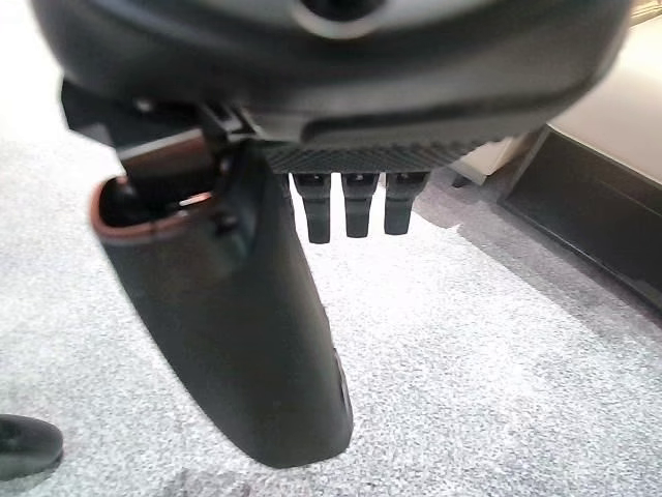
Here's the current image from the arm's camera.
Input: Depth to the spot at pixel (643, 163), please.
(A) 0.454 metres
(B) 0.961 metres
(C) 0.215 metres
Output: (A) 0.454 metres
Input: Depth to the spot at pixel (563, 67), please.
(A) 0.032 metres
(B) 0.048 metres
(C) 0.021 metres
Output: (B) 0.048 metres
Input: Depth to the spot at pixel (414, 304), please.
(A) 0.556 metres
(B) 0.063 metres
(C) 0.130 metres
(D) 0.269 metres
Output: (A) 0.556 metres
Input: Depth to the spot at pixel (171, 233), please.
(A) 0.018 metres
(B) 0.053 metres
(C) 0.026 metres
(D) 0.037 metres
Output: (B) 0.053 metres
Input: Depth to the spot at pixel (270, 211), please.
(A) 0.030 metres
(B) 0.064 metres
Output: (B) 0.064 metres
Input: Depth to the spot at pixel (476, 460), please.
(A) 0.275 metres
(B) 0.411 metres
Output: (B) 0.411 metres
